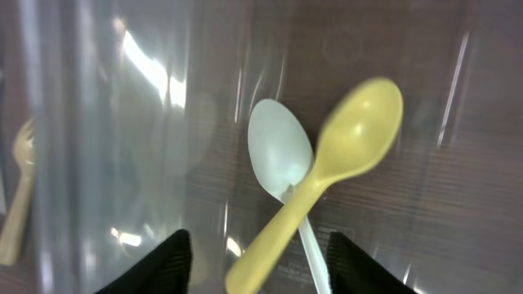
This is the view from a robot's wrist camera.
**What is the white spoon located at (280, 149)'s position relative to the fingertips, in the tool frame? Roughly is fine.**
1 cm to the right, 0 cm up, 7 cm forward

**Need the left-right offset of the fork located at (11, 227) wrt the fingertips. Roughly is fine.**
22 cm to the left

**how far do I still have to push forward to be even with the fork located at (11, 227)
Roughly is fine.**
11 cm

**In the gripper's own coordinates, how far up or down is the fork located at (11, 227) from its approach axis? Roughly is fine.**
9 cm down

